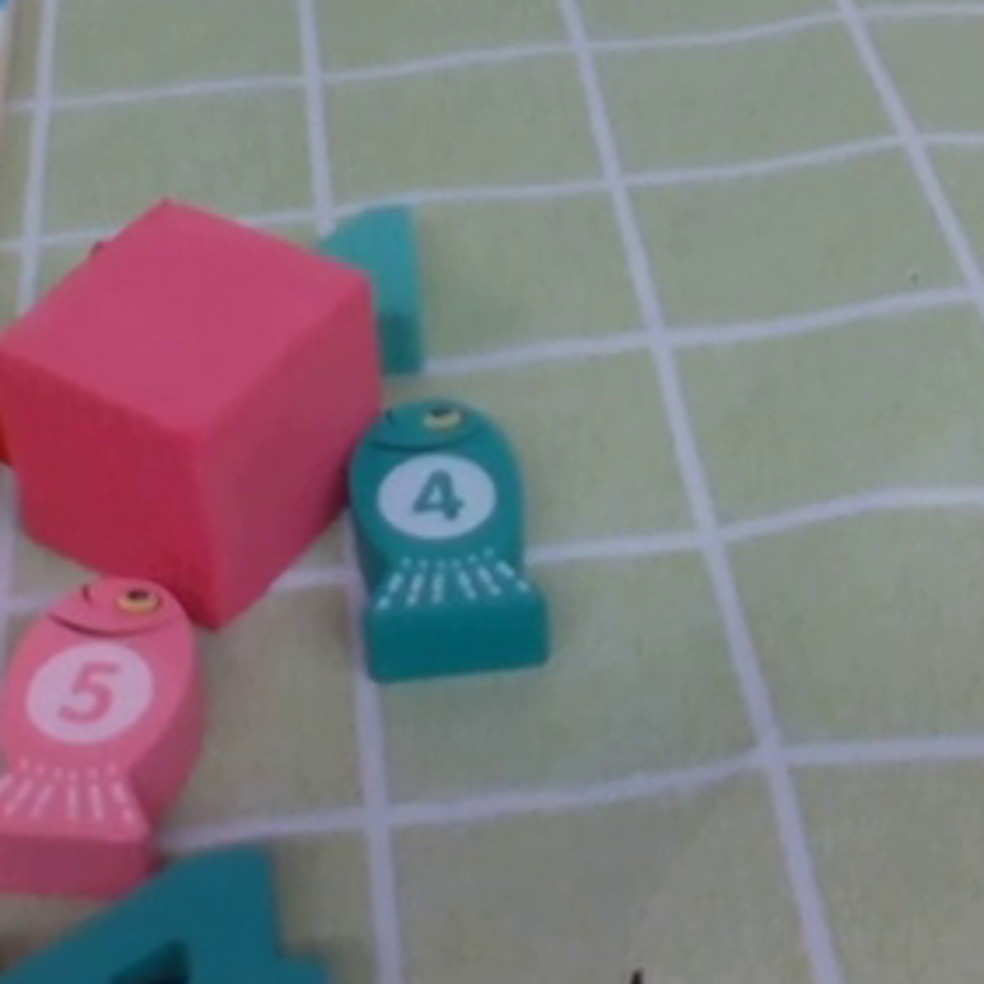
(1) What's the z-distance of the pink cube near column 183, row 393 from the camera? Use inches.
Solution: Roughly 11.2 inches.
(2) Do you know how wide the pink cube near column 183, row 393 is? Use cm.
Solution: Roughly 5.3 centimeters.
